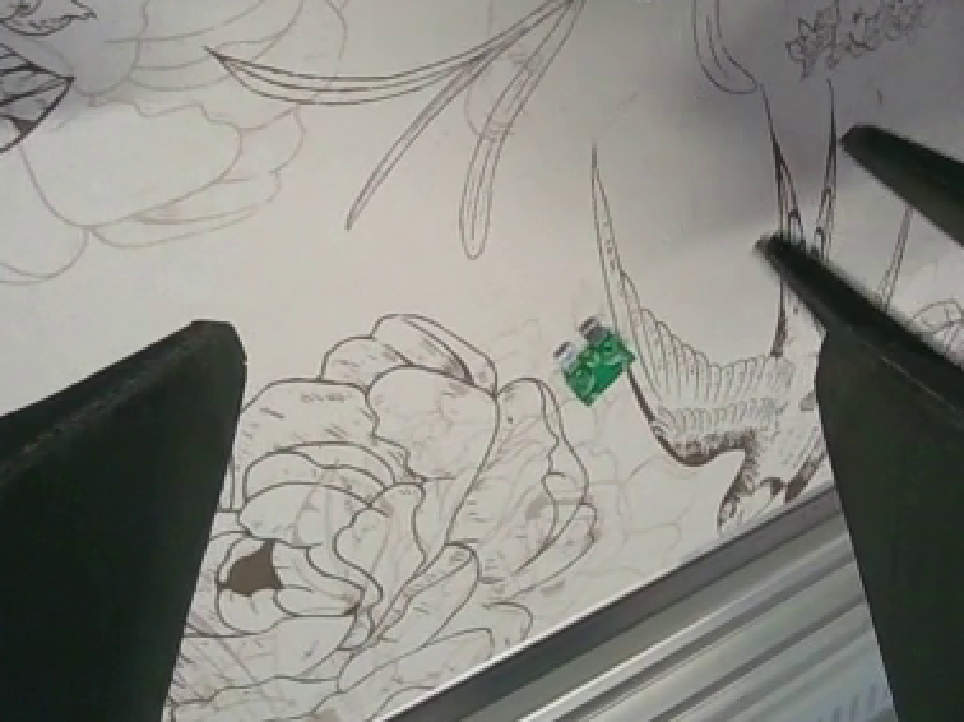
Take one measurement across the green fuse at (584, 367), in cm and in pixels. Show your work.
Actual span ~ 1.8 cm
Edges: (568, 384), (615, 337)
Span in the image = sqrt((615 - 568)**2 + (384 - 337)**2) = 66 px
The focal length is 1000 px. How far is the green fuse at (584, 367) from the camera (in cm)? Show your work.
Distance from the camera = focal length * actual span / span in the image = 1000 * 1.8 / 66 = 27.3 cm
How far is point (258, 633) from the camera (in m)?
0.247
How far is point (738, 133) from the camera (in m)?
0.267
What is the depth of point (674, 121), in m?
0.253
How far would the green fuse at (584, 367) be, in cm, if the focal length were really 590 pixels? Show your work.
Distance from the camera = focal length * actual span / span in the image = 590 * 1.8 / 66 = 16.1 cm
